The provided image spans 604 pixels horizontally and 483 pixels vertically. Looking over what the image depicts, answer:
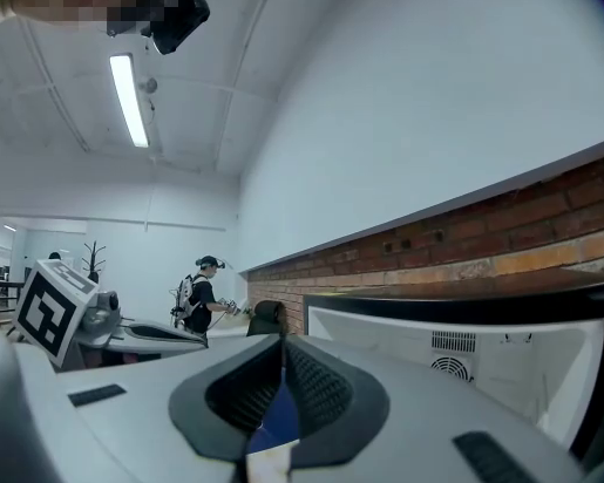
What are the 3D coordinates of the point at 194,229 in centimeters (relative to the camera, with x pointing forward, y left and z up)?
(238.3, 161.1, 19.8)

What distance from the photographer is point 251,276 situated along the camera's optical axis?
229.7cm

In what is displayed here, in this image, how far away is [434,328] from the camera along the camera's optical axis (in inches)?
5.30

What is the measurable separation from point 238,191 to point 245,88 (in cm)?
167.8

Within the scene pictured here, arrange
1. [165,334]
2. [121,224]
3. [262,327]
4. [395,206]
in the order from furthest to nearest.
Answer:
1. [121,224]
2. [262,327]
3. [395,206]
4. [165,334]

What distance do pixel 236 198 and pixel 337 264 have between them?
2.413 metres

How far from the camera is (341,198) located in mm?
699

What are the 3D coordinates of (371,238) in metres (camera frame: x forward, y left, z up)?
(0.711, -0.283, 0.013)

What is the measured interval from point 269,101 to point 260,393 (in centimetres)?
204.7

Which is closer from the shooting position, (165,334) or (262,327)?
(165,334)

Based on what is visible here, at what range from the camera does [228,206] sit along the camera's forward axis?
268.6 centimetres

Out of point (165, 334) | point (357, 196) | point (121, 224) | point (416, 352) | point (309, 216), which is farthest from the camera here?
point (121, 224)

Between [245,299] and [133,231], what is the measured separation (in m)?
1.956

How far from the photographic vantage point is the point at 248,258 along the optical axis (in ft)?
6.359

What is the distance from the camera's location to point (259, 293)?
193.3 cm

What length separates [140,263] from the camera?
190.4 cm

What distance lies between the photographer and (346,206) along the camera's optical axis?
674 millimetres

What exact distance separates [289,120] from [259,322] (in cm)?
165.0

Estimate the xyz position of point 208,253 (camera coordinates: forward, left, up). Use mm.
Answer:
(2429, 1396, -178)

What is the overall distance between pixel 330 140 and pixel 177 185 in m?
2.622

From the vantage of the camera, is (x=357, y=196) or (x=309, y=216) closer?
(x=357, y=196)

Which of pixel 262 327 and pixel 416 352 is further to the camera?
pixel 262 327

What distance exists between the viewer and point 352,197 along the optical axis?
0.647 metres
